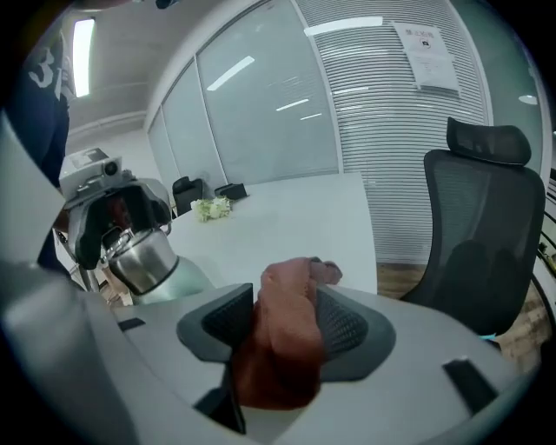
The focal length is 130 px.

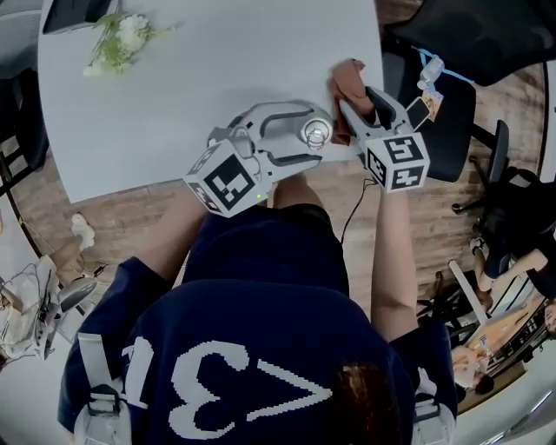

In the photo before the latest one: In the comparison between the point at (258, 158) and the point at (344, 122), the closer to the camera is the point at (344, 122).
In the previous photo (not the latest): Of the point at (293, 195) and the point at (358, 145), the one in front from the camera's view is the point at (293, 195).
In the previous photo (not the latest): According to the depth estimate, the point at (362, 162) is 70 centimetres from the camera.
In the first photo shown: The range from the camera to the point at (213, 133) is 108 centimetres.
